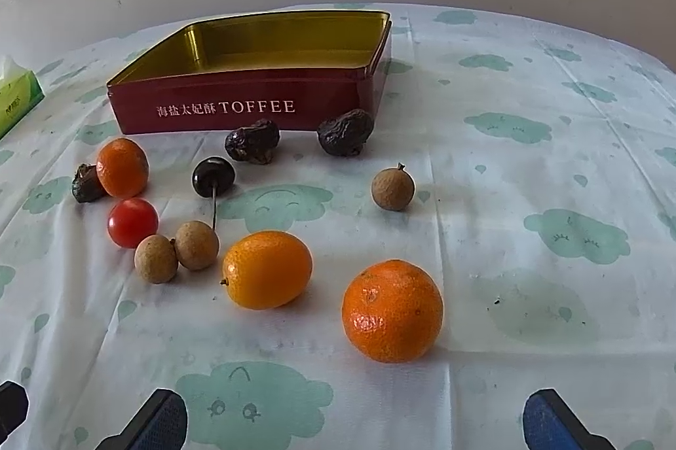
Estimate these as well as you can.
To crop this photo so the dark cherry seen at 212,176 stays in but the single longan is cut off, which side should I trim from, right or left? Right.
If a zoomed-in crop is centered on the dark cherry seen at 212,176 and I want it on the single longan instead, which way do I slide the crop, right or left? Right.
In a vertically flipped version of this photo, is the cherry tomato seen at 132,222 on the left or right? Left.
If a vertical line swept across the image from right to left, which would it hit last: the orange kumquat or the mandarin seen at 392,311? The orange kumquat.
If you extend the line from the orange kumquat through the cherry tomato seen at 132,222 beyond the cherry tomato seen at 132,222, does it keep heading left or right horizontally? Left.
